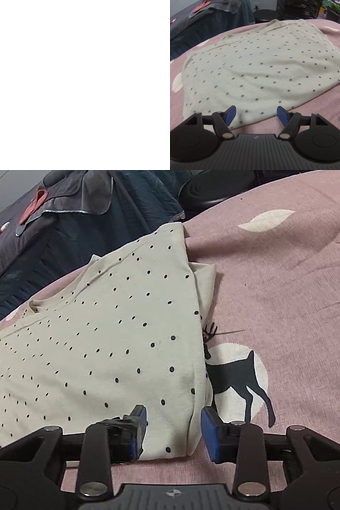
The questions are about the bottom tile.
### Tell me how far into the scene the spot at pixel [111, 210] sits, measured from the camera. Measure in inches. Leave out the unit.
26.1

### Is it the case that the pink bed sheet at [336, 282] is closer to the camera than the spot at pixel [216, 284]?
Yes

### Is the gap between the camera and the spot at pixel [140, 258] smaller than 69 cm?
Yes

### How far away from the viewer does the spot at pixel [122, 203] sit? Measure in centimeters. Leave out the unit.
66.4

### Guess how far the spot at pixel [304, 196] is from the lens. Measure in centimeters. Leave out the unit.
21.9

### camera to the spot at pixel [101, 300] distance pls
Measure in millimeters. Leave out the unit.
321

